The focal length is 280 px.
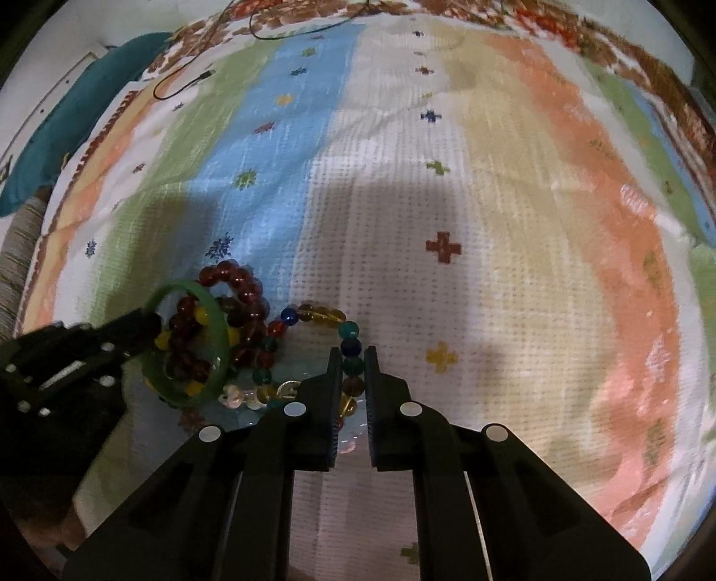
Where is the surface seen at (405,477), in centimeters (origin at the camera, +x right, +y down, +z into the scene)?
(2.3, 9.0, 11.1)

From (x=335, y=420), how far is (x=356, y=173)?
0.147 metres

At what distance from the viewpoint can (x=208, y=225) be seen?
175mm

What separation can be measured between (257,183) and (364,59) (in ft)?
0.685

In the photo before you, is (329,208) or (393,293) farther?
(329,208)

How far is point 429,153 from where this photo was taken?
16.6cm

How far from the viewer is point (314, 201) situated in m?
0.165

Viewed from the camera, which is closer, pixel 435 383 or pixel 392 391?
pixel 392 391

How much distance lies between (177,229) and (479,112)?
0.858 feet

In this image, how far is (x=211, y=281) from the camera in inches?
6.19

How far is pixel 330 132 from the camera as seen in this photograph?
0.611ft

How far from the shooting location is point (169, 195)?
0.191m

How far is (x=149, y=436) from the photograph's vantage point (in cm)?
12.9

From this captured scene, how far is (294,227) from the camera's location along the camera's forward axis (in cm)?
16.1

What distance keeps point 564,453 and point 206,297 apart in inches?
8.38

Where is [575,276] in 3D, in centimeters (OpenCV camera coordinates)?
(13.3, -1.0, 12.9)

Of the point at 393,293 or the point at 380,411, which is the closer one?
the point at 380,411

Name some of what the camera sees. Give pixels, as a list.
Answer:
- multicolored bead bracelet [349,331]
